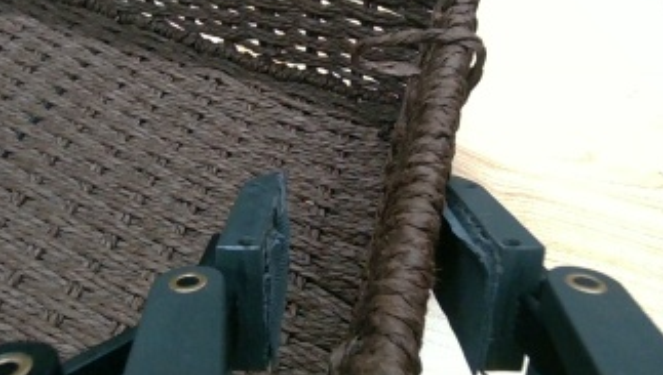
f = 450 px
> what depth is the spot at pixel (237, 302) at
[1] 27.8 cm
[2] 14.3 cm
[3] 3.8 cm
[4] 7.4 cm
[4] 7.4 cm
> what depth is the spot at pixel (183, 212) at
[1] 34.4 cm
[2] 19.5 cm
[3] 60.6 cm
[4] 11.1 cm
[2] 19.5 cm
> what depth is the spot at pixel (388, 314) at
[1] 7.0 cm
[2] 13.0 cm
[1] 7.0 cm
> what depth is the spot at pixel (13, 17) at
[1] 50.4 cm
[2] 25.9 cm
[2] 25.9 cm
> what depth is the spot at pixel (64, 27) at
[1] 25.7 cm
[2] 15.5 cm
[1] 25.7 cm
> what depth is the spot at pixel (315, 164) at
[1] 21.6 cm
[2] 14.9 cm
[1] 21.6 cm
